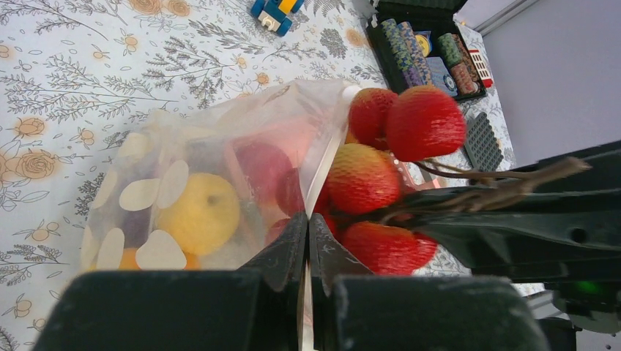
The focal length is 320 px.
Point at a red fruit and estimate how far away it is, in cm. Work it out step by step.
Position in the image: (425, 123)
Edge pixels: (385, 131), (460, 113)
Span in the image = √((460 − 385)² + (131 − 113)²) = 77 px
Actual span ≈ 3.7 cm
Depth = focal length × actual span / span in the image = 320 × 3.7 / 77 = 15.4 cm
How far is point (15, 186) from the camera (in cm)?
28.5
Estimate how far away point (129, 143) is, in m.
0.322
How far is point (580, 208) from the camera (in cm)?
15.6
